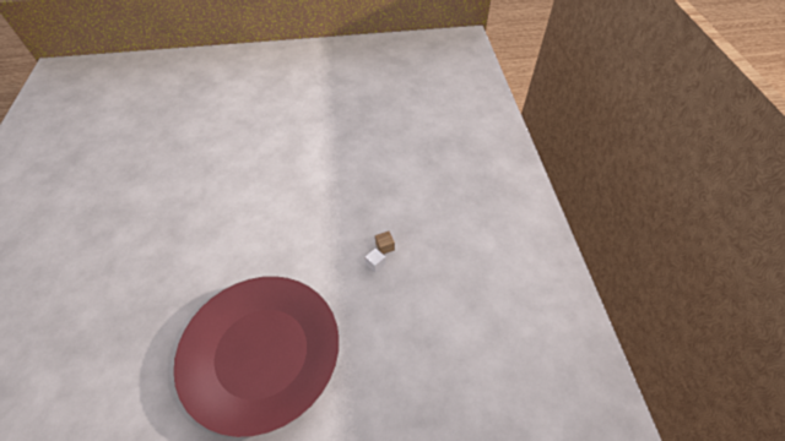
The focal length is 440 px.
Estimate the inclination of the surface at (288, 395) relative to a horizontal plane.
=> 19°
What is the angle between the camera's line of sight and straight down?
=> 36°
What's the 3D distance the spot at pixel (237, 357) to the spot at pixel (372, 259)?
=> 9.7 in
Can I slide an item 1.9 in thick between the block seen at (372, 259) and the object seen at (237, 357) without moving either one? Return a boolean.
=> true
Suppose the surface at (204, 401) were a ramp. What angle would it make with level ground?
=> 21°
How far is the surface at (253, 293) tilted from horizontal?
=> 21°
